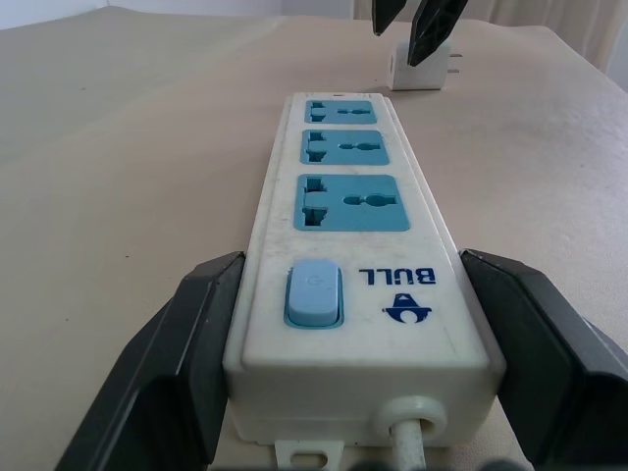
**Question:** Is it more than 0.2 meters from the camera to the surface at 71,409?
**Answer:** No.

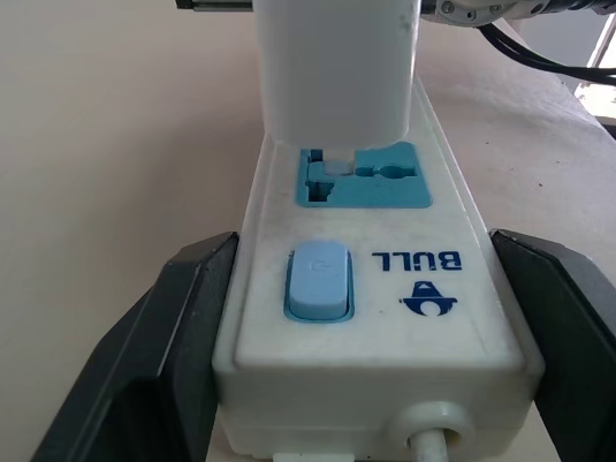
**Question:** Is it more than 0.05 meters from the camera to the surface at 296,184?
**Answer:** Yes.

